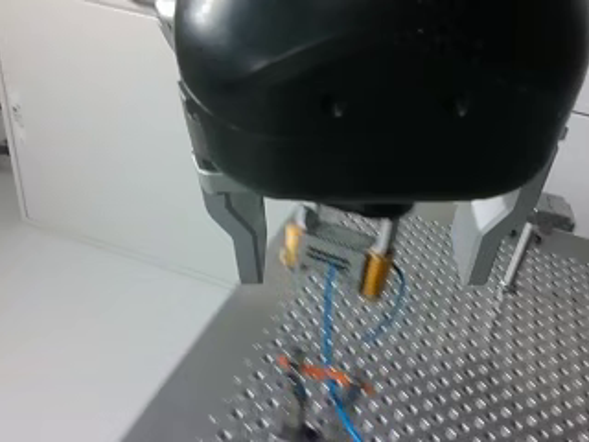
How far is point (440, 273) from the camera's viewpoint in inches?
23.33

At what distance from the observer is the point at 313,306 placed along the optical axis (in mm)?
521

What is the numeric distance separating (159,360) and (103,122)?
622mm

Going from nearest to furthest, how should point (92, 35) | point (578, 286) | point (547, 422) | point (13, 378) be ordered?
point (547, 422) < point (578, 286) < point (13, 378) < point (92, 35)

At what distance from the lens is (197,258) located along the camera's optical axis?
62.99 inches

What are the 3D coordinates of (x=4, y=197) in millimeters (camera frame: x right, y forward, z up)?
(-943, 1874, 74)

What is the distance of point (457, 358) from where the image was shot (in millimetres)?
485

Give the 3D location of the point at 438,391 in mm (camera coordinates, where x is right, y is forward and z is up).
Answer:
(117, 448, -138)

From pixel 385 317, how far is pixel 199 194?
1032mm

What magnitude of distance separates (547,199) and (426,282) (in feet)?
0.473

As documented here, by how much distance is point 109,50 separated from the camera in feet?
4.460

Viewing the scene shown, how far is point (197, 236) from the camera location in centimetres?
155.8

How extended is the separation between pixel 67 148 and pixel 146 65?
38.4 cm

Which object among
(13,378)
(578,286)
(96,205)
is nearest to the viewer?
(578,286)

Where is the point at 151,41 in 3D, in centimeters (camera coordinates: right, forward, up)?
(-32.4, 130.5, 40.9)

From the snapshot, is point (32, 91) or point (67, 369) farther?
point (32, 91)

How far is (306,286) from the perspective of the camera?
0.547m

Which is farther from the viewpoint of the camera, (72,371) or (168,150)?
(168,150)

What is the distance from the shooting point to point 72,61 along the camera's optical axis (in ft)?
4.641

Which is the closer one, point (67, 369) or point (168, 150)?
point (67, 369)

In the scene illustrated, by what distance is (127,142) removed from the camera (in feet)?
4.853

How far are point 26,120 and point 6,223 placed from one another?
1.210ft

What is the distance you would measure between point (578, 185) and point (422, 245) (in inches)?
24.69
